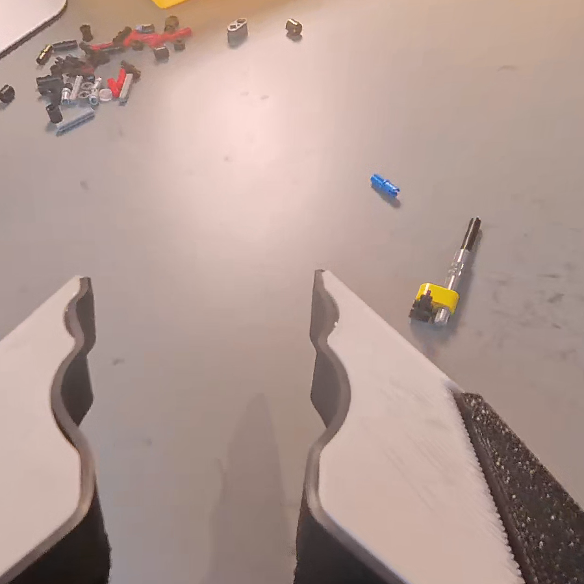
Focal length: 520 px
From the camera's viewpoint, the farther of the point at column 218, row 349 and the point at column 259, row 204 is the point at column 259, row 204.
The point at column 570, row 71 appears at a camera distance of 0.325 metres.
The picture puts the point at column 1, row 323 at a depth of 0.216 metres.
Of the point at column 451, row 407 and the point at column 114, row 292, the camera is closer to the point at column 451, row 407.
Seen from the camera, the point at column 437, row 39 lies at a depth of 0.346 metres.
